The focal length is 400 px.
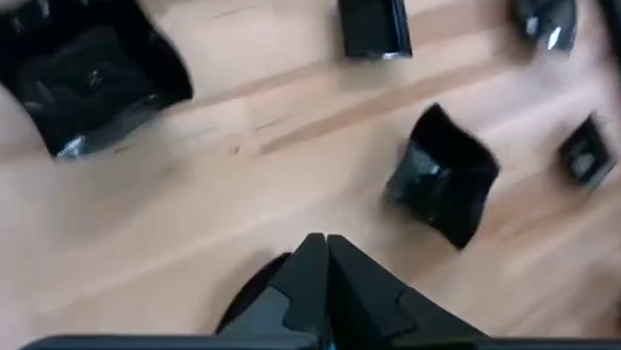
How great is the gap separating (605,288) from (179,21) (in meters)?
0.484

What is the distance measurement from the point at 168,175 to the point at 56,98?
7.5 cm

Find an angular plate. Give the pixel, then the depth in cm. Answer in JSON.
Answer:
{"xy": [443, 173], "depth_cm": 33.8}

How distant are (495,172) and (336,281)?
28.1 centimetres

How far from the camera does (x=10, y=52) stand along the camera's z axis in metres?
0.201

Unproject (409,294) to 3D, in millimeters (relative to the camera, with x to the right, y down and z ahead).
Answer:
(18, 22, 72)

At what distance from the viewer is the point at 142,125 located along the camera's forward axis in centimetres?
24.8

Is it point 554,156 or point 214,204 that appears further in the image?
point 554,156

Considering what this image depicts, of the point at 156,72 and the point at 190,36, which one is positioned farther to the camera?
the point at 190,36

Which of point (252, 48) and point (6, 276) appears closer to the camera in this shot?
point (6, 276)

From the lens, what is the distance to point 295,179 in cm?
28.9

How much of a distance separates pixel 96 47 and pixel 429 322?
243 millimetres

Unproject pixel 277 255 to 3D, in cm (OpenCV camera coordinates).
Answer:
(-2.3, 5.6, 27.7)

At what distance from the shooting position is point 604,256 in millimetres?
432

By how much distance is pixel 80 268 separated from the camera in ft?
0.738

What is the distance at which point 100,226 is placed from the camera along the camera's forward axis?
232mm

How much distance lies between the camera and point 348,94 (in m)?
0.316

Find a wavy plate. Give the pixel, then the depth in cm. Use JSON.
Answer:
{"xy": [82, 61], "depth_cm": 22.6}

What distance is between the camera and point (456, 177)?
1.103ft
